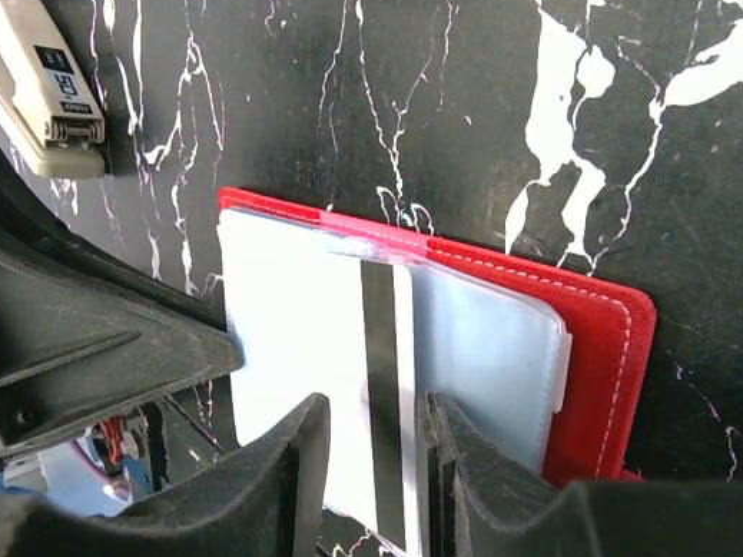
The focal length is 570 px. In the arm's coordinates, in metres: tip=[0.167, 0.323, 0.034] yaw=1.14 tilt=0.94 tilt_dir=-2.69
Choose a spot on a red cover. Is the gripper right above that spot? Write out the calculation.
Red cover: at (610, 318)
Going straight down, the gripper lands at: (389, 395)
Offset right in the picture ≈ 0.054 m
Offset up in the picture ≈ 0.031 m
Picture right, in the arm's axes = (cos(yaw), sin(yaw)) = (cos(1.14), sin(1.14)) = (0.418, 0.909)
Picture up, in the arm's axes = (-sin(yaw), cos(yaw)) = (-0.909, 0.418)
Move = offset right × picture right + offset up × picture up = 0.054 × (0.418, 0.909) + 0.031 × (-0.909, 0.418) = (-0.006, 0.062) m
New position = tip + move = (0.167, 0.323) + (-0.006, 0.062) = (0.161, 0.385) m
Distance to move = √((-0.006)² + 0.062²) = 0.062 m
Lined up (within 0.02 m)? 0.062 ≥ 0.02, so no
